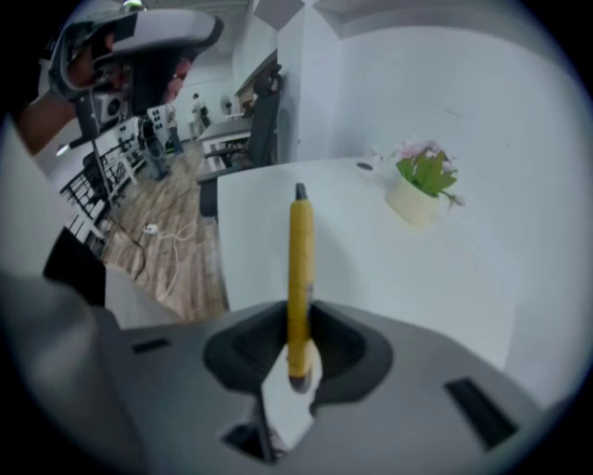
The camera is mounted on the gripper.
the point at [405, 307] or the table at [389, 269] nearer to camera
point at [405, 307]
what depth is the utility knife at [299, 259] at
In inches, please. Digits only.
4
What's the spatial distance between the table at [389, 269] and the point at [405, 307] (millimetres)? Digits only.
67
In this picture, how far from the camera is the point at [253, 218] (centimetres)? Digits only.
27
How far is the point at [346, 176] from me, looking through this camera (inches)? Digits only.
16
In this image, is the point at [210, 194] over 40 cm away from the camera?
Yes.
